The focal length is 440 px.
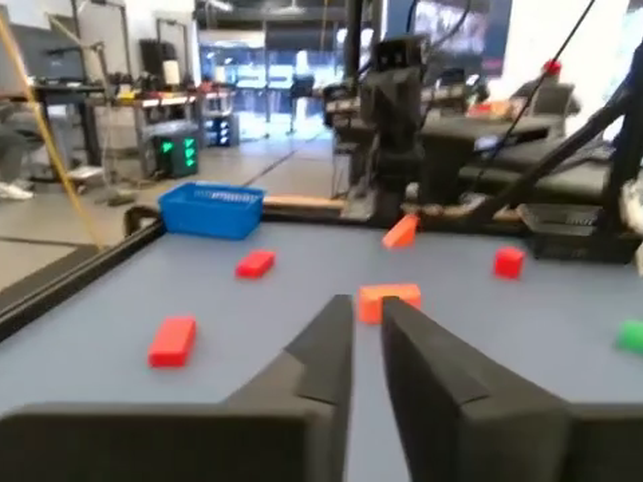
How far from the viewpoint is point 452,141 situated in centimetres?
95.5

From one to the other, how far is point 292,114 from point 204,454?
576.2cm

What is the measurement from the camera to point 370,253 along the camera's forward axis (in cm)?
64.4

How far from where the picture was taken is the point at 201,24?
5.391 meters

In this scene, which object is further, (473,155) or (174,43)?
(174,43)

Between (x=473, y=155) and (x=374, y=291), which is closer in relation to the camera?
(x=374, y=291)

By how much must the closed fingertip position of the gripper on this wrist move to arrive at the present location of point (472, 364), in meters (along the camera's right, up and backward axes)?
(0.012, 0.000, 0.041)

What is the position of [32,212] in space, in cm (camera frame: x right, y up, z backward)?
(-239.8, 23.9, -361.0)

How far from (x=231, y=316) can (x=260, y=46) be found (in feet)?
18.449

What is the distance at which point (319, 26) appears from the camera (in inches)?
212.04

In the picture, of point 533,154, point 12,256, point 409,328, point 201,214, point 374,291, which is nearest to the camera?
point 409,328

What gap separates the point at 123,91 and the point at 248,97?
1525 mm

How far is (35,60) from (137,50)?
1313mm

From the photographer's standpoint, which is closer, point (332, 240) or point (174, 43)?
point (332, 240)

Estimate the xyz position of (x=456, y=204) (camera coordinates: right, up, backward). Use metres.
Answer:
(0.305, 0.083, -0.976)

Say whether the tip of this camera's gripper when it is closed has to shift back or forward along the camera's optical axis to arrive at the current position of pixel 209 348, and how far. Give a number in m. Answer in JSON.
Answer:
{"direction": "forward", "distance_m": 0.303}

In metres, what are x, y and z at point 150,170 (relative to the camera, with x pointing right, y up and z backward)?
(-1.878, 0.773, -4.797)

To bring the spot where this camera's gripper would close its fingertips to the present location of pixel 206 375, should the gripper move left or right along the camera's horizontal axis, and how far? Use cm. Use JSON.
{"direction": "left", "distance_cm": 11.0}

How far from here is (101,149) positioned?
15.384 feet

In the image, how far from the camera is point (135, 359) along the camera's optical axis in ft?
1.293

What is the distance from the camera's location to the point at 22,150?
385.8 cm

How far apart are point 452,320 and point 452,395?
429 millimetres

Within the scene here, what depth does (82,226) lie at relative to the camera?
10.802 ft

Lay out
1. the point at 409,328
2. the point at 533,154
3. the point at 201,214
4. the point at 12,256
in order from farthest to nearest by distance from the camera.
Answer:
the point at 12,256 > the point at 533,154 > the point at 201,214 > the point at 409,328

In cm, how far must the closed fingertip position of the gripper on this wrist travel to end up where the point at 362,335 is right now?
34.0

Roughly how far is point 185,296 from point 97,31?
5.386m

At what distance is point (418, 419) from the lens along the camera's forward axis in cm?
7.6
